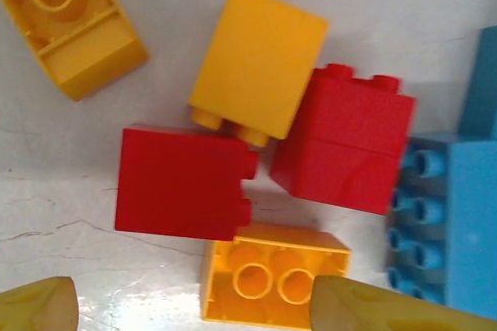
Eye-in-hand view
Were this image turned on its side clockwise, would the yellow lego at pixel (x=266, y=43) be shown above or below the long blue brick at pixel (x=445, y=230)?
above
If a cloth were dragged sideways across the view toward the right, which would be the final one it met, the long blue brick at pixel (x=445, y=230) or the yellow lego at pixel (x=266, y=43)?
the long blue brick
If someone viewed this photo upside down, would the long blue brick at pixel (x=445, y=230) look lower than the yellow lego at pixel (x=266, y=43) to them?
no
